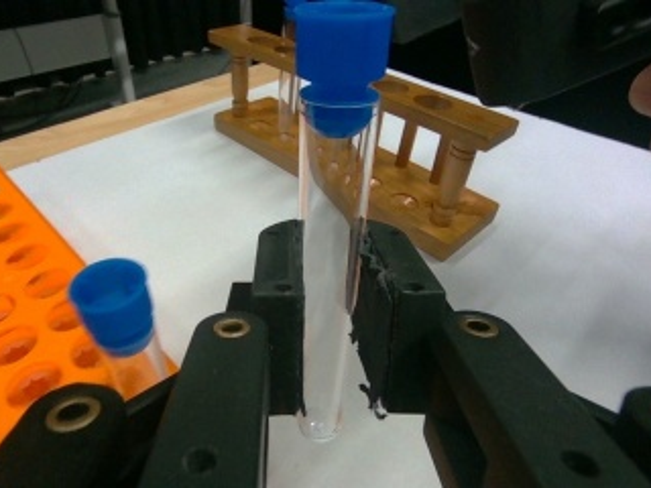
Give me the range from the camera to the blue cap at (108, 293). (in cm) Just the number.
9.6
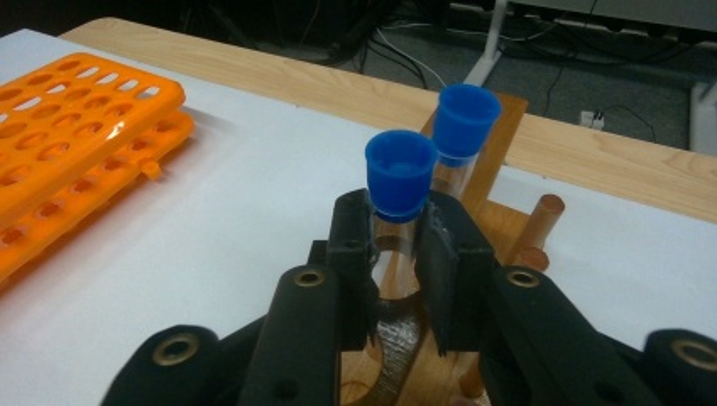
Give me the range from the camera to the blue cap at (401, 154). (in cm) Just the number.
8.1
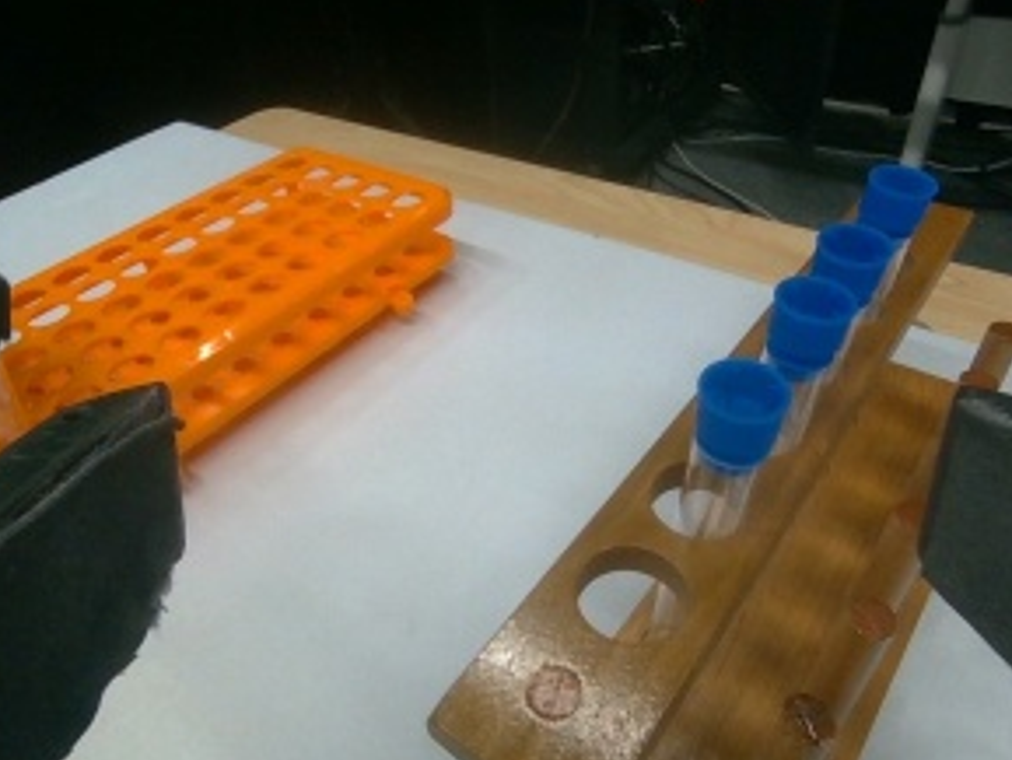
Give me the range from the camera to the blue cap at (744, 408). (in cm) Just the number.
14.1
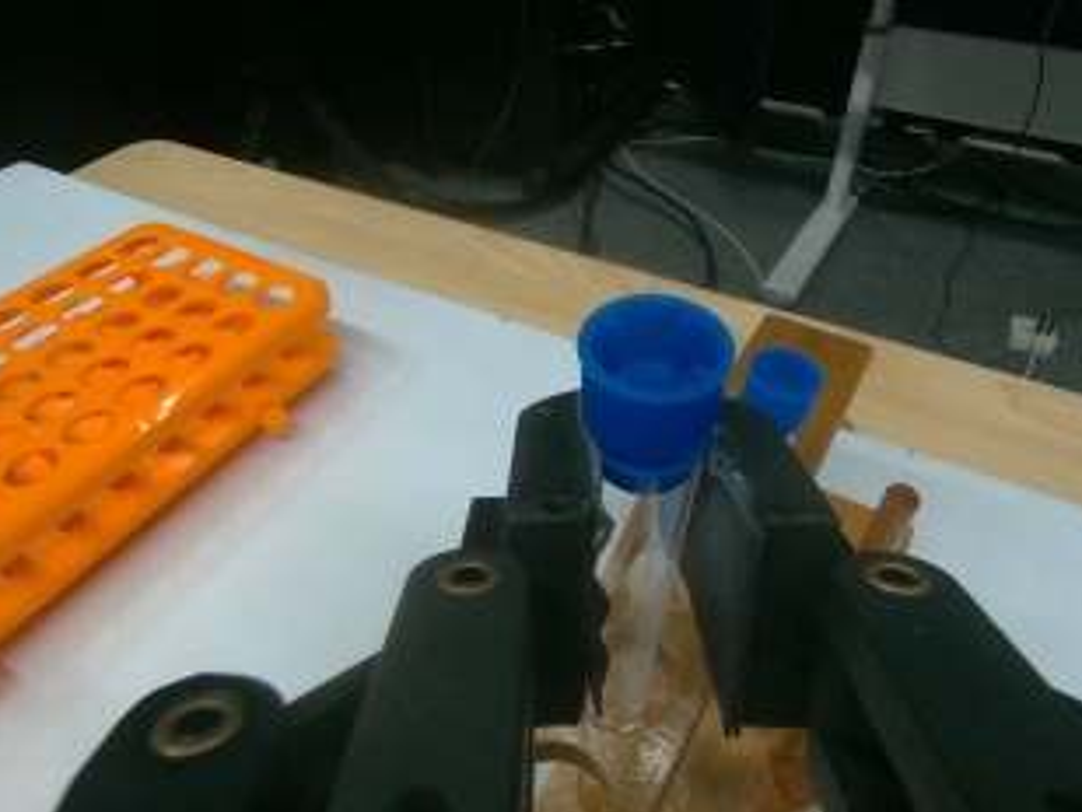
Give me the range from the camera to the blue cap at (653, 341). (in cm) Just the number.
7.5
